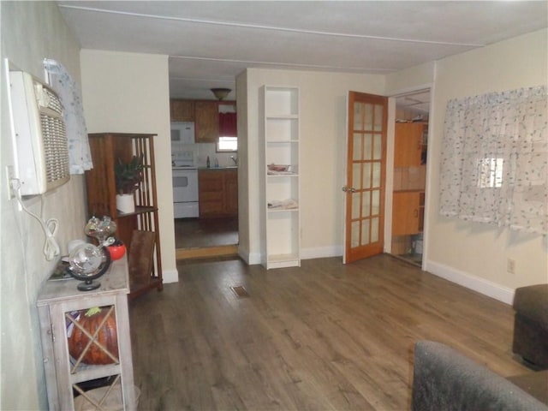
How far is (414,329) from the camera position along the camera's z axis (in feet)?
9.61

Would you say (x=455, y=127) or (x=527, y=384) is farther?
(x=455, y=127)

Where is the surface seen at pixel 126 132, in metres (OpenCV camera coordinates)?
(-1.47, -0.73, 3.70)

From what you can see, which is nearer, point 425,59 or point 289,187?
point 425,59

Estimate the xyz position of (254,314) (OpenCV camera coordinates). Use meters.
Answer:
(-0.17, 0.95, 3.23)

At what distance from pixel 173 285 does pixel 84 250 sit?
2.20 m

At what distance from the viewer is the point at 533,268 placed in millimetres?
3129

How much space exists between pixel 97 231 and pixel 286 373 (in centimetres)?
151

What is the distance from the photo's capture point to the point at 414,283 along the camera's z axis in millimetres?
3924

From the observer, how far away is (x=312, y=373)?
2.37 meters

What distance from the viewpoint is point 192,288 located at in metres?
3.87

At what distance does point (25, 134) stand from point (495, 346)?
308 cm

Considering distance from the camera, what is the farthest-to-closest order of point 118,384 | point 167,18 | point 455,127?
point 455,127 → point 167,18 → point 118,384

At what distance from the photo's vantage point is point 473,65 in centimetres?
360

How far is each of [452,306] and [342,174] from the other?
2187 mm

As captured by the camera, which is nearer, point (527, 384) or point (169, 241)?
point (527, 384)

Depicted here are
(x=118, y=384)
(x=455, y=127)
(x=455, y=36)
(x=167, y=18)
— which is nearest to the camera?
(x=118, y=384)

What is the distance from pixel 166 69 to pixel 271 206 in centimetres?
189

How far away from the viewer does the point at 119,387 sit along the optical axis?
2049 mm

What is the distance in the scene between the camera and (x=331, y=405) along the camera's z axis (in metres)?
2.07

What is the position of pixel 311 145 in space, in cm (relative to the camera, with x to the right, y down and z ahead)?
(48, -76, 476)

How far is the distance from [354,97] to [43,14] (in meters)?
3.29

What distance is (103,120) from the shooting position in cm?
362
